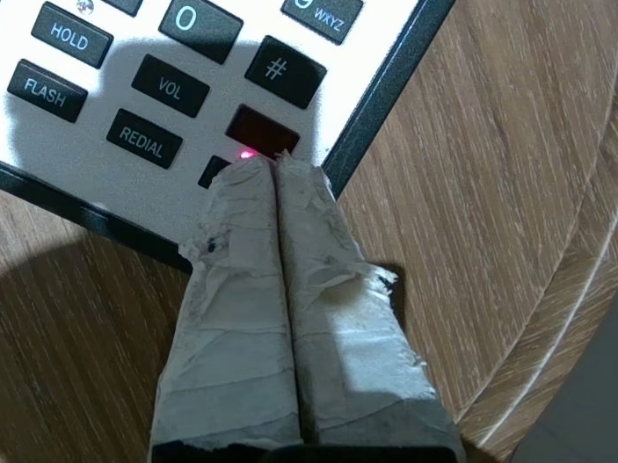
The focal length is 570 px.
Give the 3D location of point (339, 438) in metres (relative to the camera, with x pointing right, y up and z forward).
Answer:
(0.004, -0.026, 0.073)

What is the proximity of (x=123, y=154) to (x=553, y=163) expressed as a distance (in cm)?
13.4

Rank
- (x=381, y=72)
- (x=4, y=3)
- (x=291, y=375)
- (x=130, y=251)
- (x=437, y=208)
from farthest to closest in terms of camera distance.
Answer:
(x=437, y=208)
(x=130, y=251)
(x=381, y=72)
(x=4, y=3)
(x=291, y=375)

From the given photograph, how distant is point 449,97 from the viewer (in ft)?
0.563

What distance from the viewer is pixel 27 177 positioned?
0.370ft

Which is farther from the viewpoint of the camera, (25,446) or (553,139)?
(553,139)

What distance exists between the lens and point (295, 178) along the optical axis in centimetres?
11.0

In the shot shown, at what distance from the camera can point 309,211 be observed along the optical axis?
0.103 m

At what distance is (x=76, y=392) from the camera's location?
0.515ft

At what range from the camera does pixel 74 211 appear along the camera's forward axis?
0.383 ft

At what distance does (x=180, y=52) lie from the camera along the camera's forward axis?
11.1cm

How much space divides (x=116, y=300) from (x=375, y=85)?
0.298 feet

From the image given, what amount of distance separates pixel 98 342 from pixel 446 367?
10.9 cm

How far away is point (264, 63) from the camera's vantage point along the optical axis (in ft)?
0.378

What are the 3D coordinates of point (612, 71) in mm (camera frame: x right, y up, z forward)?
(91, 49, 185)

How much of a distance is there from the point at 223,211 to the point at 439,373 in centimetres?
11.5

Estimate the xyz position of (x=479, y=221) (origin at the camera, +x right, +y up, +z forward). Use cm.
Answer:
(5.1, 0.3, 18.3)

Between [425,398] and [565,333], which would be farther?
[565,333]

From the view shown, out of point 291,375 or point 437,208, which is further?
point 437,208

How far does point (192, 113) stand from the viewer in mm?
115

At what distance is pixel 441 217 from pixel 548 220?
0.036 meters

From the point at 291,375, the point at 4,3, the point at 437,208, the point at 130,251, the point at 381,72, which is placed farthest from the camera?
the point at 437,208

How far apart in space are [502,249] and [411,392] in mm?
117
